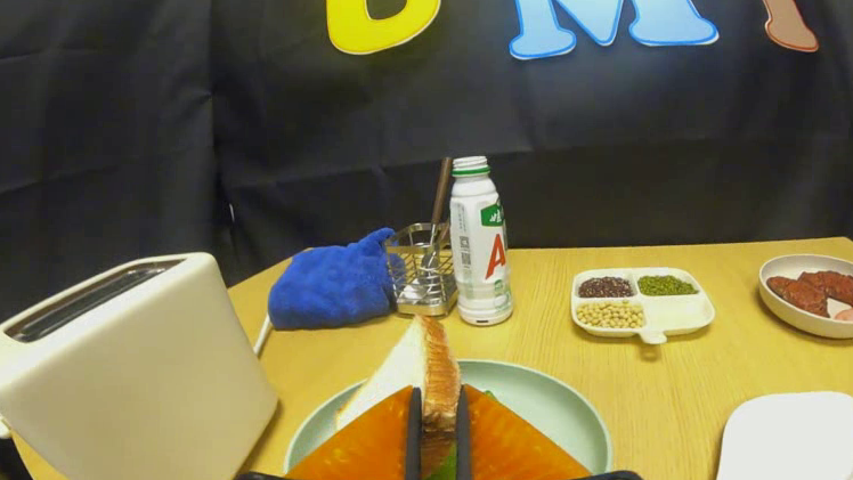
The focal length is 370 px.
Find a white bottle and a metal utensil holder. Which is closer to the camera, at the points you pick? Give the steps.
White bottle: pixel (481, 242), depth ≈ 38.5 cm
Metal utensil holder: pixel (420, 270), depth ≈ 44.9 cm
Depths: 38.5 < 44.9
Answer: white bottle
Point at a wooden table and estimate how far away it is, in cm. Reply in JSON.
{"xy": [693, 376], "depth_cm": 25.0}
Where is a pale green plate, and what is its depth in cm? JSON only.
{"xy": [568, 416], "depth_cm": 22.1}
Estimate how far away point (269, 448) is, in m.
0.230
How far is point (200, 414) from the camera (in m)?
0.172
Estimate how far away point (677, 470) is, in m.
0.161
